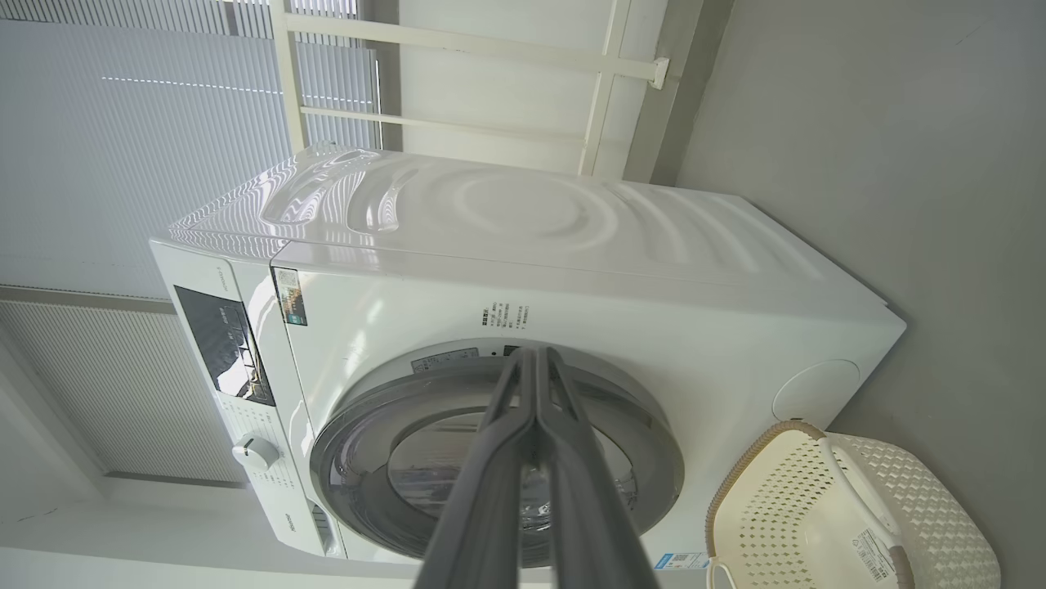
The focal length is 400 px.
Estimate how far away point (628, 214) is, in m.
0.61
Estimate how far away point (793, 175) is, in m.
0.69
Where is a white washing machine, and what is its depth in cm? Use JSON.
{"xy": [372, 271], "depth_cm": 39.2}
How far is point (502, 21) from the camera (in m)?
1.09
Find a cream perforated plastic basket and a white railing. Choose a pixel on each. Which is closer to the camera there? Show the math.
Cream perforated plastic basket: pixel (826, 496), depth ≈ 55.4 cm
White railing: pixel (292, 23), depth ≈ 100.3 cm
Depths: 55.4 < 100.3
Answer: cream perforated plastic basket
